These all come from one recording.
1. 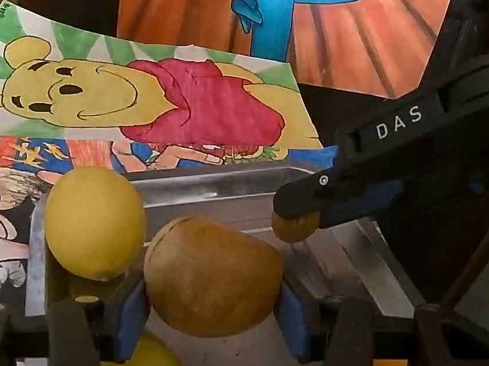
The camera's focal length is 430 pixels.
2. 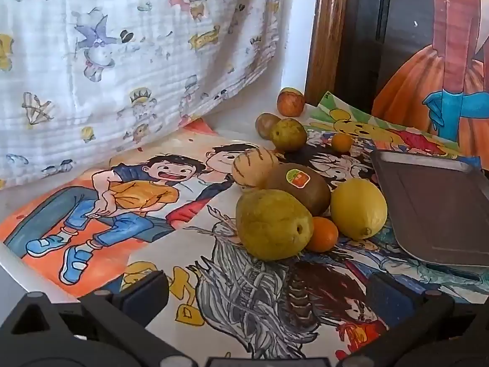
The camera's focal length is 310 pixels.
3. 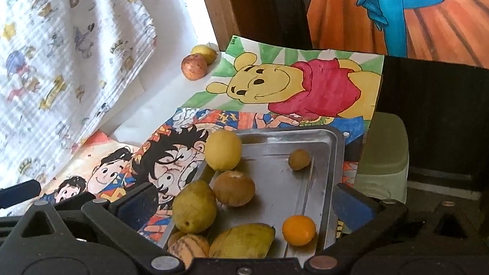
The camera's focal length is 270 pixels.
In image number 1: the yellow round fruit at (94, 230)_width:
5 cm.
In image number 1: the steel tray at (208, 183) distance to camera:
28 cm.
